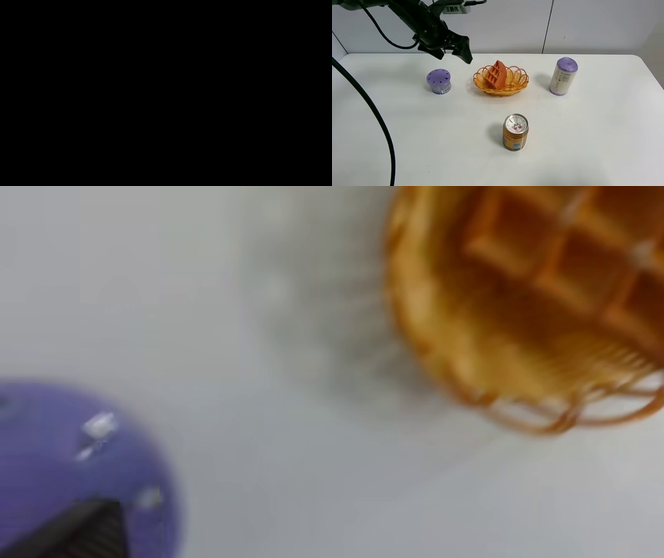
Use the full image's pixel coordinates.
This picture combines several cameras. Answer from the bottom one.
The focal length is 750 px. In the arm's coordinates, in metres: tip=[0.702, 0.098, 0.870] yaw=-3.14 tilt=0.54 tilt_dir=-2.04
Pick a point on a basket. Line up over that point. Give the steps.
Basket: at (430, 313)
Going straight down, the gripper lands at: (313, 488)
Gap right in the picture ~ 0.031 m
Gap up in the picture ~ 0.055 m
Picture right, in the arm's axes = (cos(yaw), sin(yaw)) = (cos(-3.14), sin(-3.14)) = (-1.000, -0.002)
Picture up, in the arm's axes = (-sin(yaw), cos(yaw)) = (0.002, -1.000)
Move = gap right * picture right + gap up * picture up = 0.031 * (-1.000, -0.002) + 0.055 * (0.002, -1.000) = (-0.031, -0.055) m
Target = tip + move = (0.702, 0.098) + (-0.031, -0.055) = (0.671, 0.043) m
Length of the move = sqrt((-0.031)**2 + (-0.055)**2) = 0.063 m
Lined up to begin with (within 0.02 m)? 0.063 >= 0.02, so no
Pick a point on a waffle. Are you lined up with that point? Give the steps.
Waffle: at (586, 228)
Going straight down, the gripper lands at: (313, 488)
Gap right in the picture ~ 0.063 m
Gap up in the picture ~ 0.073 m
Picture right, in the arm's axes = (cos(yaw), sin(yaw)) = (cos(-3.14), sin(-3.14)) = (-1.000, -0.002)
Picture up, in the arm's axes = (-sin(yaw), cos(yaw)) = (0.002, -1.000)
Move = gap right * picture right + gap up * picture up = 0.063 * (-1.000, -0.002) + 0.073 * (0.002, -1.000) = (-0.063, -0.073) m
Target = tip + move = (0.702, 0.098) + (-0.063, -0.073) = (0.639, 0.025) m
Length of the move = sqrt((-0.063)**2 + (-0.073)**2) = 0.096 m
Lined up (within 0.02 m)? 0.096 >= 0.02, so no
